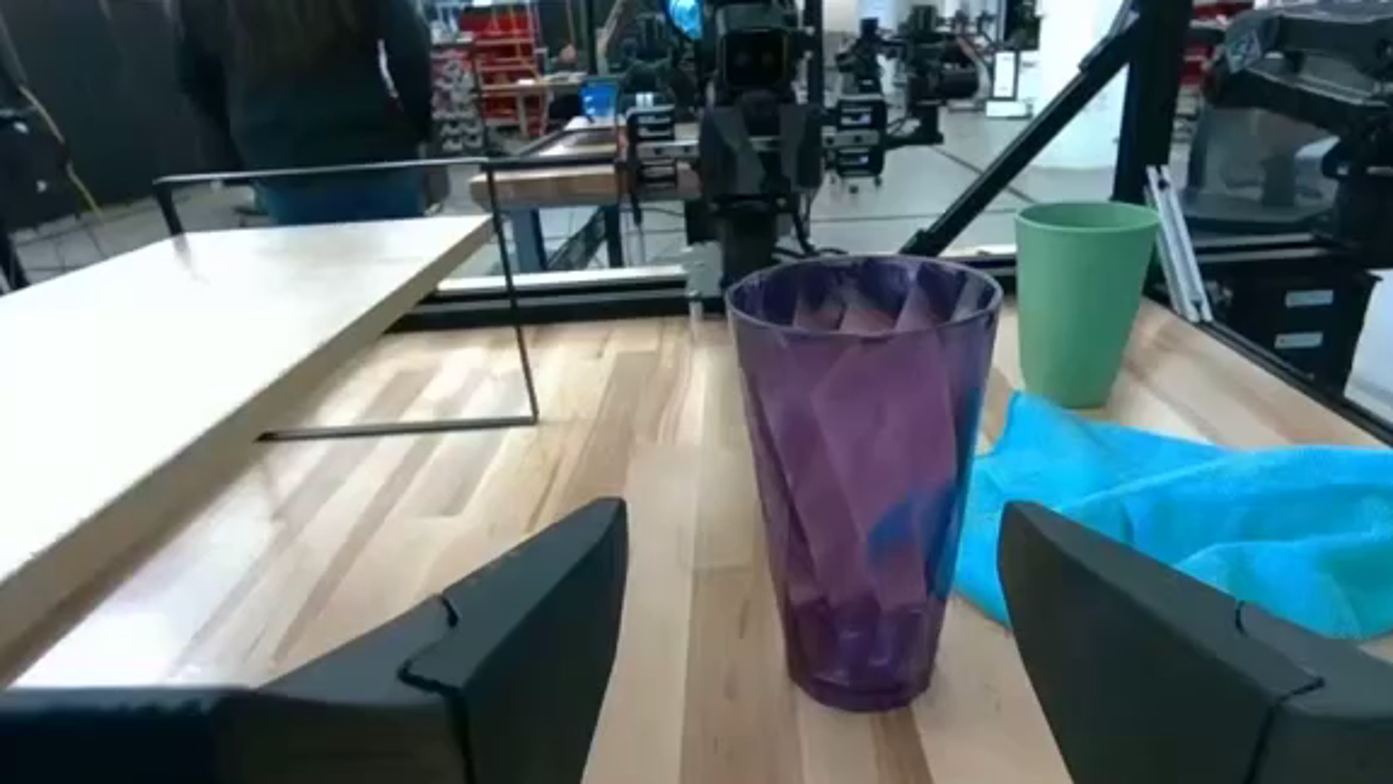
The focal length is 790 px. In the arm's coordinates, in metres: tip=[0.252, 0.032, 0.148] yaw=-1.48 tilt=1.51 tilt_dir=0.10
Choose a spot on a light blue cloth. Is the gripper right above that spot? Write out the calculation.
Light blue cloth: pixel (1357, 538)
Where the gripper would land: below the picture
Error right in the picture: about 0.237 m
Error up in the picture: about 0.191 m
Picture right, in the arm's axes = (cos(yaw), sin(yaw)) = (cos(-1.48), sin(-1.48)) = (0.091, -0.996)
Picture up, in the arm's axes = (-sin(yaw), cos(yaw)) = (0.996, 0.091)
Move = error right * picture right + error up * picture up = 0.237 * (0.091, -0.996) + 0.191 * (0.996, 0.091) = (0.212, -0.219) m
Target = tip + move = (0.252, 0.032) + (0.212, -0.219) = (0.464, -0.187) m
Length of the move = sqrt(0.212^2 + (-0.219)^2) = 0.305 m
Lined up (within 0.02 m)? 0.305 >= 0.02, so no
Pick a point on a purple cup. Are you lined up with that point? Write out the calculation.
Purple cup: pixel (830, 407)
Where the gripper would land: below the picture
Error right in the picture: about 0.010 m
Error up in the picture: about 0.127 m
Picture right, in the arm's axes = (cos(yaw), sin(yaw)) = (cos(-1.48), sin(-1.48)) = (0.091, -0.996)
Picture up, in the arm's axes = (-sin(yaw), cos(yaw)) = (0.996, 0.091)
Move = error right * picture right + error up * picture up = 0.010 * (0.091, -0.996) + 0.127 * (0.996, 0.091) = (0.127, 0.002) m
Target = tip + move = (0.252, 0.032) + (0.127, 0.002) = (0.379, 0.034) m
Length of the move = sqrt(0.127^2 + 0.002^2) = 0.127 m
Lined up (within 0.02 m)? 0.127 >= 0.02, so no
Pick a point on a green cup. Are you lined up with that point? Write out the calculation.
Green cup: pixel (1082, 240)
Where the gripper would land: below the picture
Error right in the picture: about 0.179 m
Error up in the picture: about 0.374 m
Picture right, in the arm's axes = (cos(yaw), sin(yaw)) = (cos(-1.48), sin(-1.48)) = (0.091, -0.996)
Picture up, in the arm's axes = (-sin(yaw), cos(yaw)) = (0.996, 0.091)
Move = error right * picture right + error up * picture up = 0.179 * (0.091, -0.996) + 0.374 * (0.996, 0.091) = (0.389, -0.144) m
Target = tip + move = (0.252, 0.032) + (0.389, -0.144) = (0.641, -0.112) m
Length of the move = sqrt(0.389^2 + (-0.144)^2) = 0.415 m
Lined up (within 0.02 m)? 0.415 >= 0.02, so no
